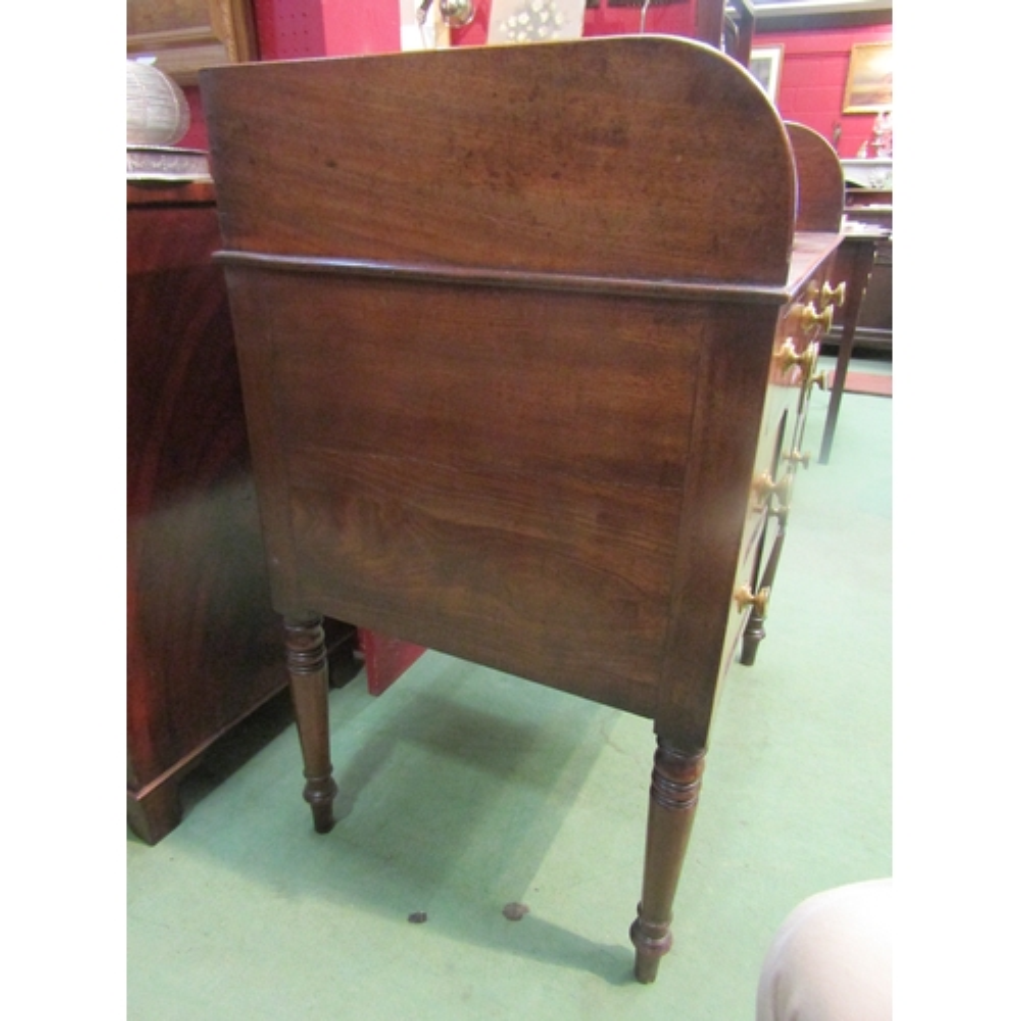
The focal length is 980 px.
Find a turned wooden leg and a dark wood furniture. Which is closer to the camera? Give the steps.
Turned wooden leg: pixel (664, 852), depth ≈ 130.5 cm
Dark wood furniture: pixel (519, 372), depth ≈ 115.1 cm
Comparison: 115.1 < 130.5
Closer: dark wood furniture
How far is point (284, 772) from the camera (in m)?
1.768
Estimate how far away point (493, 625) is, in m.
1.296
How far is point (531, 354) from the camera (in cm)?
113.8
